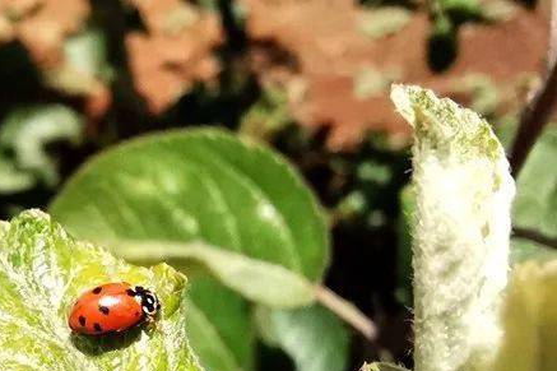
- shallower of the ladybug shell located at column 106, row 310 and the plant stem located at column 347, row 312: the ladybug shell
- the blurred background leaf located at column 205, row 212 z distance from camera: 13.3cm
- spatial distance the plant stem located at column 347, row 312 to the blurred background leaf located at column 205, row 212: 1.4cm
